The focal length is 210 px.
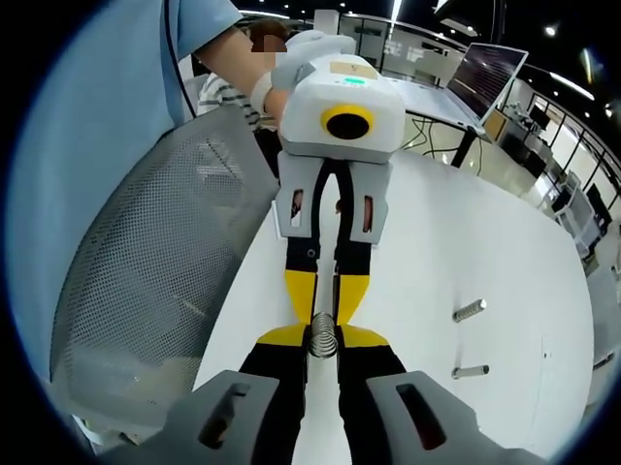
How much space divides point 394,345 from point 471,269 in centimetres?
18.9

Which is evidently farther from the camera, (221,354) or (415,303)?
(415,303)

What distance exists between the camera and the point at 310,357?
0.20 m

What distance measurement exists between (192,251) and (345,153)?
21.0 cm

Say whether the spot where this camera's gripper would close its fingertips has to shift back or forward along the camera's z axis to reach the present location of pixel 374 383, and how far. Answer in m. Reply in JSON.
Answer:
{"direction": "back", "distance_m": 0.073}

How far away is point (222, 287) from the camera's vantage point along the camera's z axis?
26.0 cm

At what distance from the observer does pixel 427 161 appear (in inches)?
17.65

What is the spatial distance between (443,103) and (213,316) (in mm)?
667

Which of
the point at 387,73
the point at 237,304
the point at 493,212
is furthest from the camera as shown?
the point at 387,73

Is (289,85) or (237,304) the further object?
(237,304)

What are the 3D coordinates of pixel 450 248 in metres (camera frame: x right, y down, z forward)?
(0.220, 0.017, 0.291)

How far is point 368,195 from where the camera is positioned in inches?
5.54

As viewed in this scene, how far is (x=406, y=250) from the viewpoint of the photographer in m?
0.28

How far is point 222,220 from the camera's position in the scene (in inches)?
10.20

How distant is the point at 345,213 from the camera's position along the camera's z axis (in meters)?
0.15

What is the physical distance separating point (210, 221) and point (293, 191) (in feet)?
0.53

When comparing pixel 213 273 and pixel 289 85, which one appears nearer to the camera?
pixel 289 85

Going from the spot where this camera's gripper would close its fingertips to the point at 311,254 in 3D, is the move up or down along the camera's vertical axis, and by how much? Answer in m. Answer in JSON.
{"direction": "up", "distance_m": 0.051}

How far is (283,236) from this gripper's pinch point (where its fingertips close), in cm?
6.9

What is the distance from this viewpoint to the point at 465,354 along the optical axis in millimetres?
191

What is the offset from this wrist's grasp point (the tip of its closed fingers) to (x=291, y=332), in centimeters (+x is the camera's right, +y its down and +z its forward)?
(-1.8, -1.2, -2.6)

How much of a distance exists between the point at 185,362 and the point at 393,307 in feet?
0.92

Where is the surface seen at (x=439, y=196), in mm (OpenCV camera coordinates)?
(250, -87, 368)

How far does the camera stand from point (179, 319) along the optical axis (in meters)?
0.20

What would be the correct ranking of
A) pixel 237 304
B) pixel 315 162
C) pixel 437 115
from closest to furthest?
1. pixel 315 162
2. pixel 237 304
3. pixel 437 115

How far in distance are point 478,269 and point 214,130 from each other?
18.08 inches

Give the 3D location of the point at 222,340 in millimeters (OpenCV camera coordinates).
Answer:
(-111, 120, 200)
